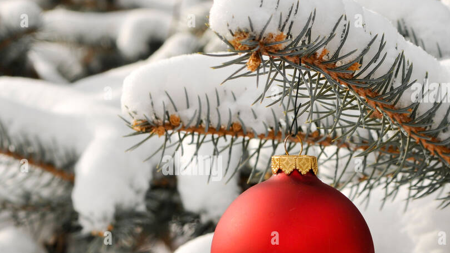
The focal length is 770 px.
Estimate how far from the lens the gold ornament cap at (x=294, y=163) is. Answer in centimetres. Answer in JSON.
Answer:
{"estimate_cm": 33.2}
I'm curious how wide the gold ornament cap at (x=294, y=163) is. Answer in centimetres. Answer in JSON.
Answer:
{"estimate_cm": 2.0}
